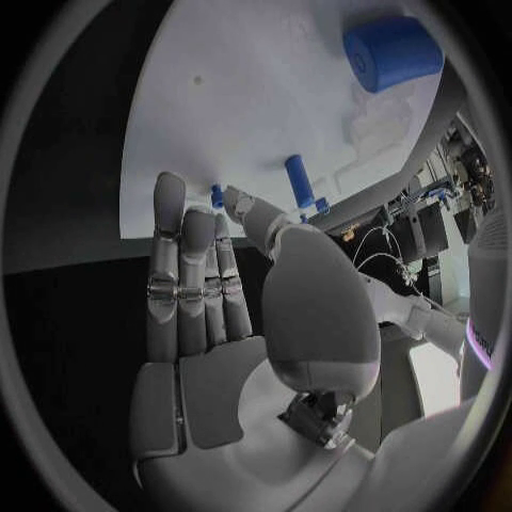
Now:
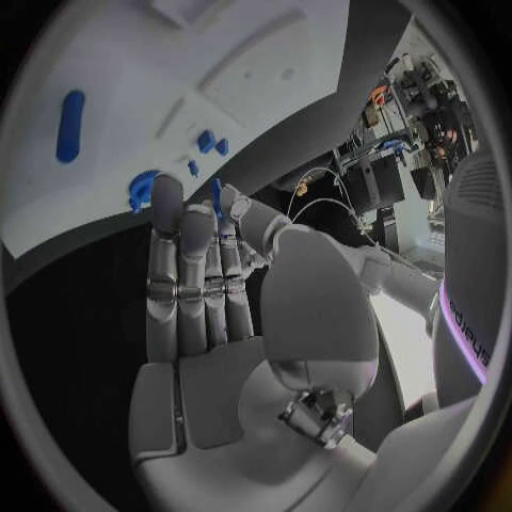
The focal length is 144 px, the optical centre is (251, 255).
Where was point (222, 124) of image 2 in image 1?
[331, 193]
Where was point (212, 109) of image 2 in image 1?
[333, 185]
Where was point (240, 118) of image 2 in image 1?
[342, 191]
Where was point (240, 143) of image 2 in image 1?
[331, 204]
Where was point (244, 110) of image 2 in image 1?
[347, 186]
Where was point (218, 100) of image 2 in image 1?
[339, 181]
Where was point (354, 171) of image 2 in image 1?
[402, 221]
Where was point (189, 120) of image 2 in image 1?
[319, 189]
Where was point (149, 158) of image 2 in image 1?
[281, 206]
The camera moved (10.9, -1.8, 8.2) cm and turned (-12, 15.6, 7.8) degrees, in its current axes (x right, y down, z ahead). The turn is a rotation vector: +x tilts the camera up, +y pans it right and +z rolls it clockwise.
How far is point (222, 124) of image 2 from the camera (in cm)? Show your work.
Same point in image 1: (331, 193)
Lens distortion: too large to triangulate
Depth: about 16.3 cm
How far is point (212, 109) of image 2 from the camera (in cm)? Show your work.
Same point in image 1: (333, 185)
Lens distortion: too large to triangulate
Depth: about 13.0 cm
